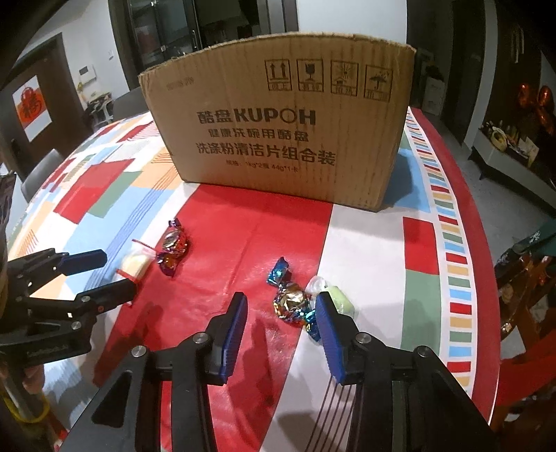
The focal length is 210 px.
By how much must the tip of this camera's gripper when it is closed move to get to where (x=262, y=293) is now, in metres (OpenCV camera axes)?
(-0.015, 0.004, 0.025)

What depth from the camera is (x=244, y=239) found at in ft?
0.611

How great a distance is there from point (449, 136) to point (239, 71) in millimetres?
2969

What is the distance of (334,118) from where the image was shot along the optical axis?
128 millimetres

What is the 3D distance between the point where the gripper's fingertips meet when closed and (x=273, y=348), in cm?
3.7

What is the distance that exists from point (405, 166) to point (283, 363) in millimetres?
261

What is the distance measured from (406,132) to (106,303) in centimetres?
45.5

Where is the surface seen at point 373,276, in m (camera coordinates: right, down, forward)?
(0.072, 0.029, 0.153)

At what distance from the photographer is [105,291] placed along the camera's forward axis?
11.1cm

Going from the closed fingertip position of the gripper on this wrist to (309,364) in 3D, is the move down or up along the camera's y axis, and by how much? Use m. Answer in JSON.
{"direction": "down", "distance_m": 0.044}

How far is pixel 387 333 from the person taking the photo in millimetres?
126

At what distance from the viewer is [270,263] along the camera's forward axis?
170 millimetres

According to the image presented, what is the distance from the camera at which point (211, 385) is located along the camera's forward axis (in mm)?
115

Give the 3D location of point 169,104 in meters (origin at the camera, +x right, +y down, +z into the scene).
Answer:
(-0.104, -0.125, 0.149)

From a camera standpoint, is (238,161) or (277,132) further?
(238,161)

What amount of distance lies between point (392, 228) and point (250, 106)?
160 millimetres

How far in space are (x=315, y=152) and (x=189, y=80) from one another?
121 mm

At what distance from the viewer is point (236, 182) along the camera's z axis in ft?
0.722

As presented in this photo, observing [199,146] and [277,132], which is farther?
[199,146]

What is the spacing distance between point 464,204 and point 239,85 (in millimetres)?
267

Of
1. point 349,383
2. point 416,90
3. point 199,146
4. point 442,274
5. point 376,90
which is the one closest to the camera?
point 349,383

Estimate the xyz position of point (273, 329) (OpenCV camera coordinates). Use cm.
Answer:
(-0.5, 6.1, 13.8)

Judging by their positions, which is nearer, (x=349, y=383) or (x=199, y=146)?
(x=349, y=383)

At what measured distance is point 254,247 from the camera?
18.0cm

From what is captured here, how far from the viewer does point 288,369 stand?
0.120 meters

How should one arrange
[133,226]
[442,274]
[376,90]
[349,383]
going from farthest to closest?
[133,226] → [442,274] → [376,90] → [349,383]

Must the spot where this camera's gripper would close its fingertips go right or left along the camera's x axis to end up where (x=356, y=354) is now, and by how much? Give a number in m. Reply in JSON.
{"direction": "right", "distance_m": 0.029}
